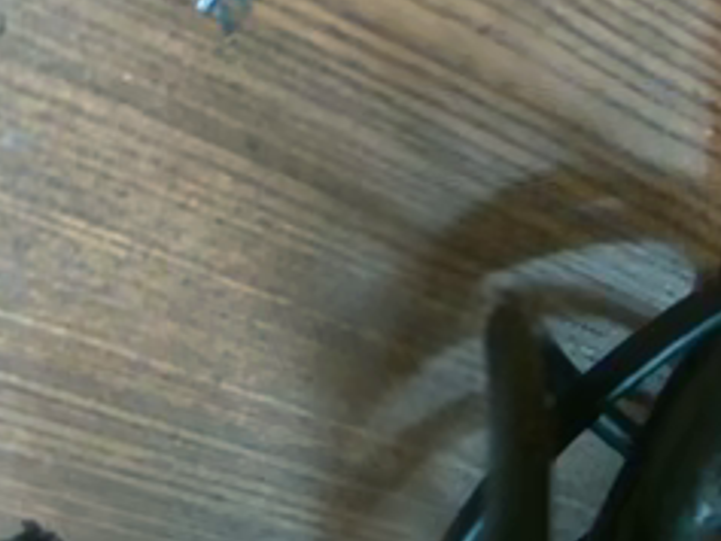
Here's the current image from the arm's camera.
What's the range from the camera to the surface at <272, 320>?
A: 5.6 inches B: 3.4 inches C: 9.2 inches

A

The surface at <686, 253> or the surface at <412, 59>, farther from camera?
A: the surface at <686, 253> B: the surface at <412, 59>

A

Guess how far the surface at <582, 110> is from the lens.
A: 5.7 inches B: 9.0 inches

A

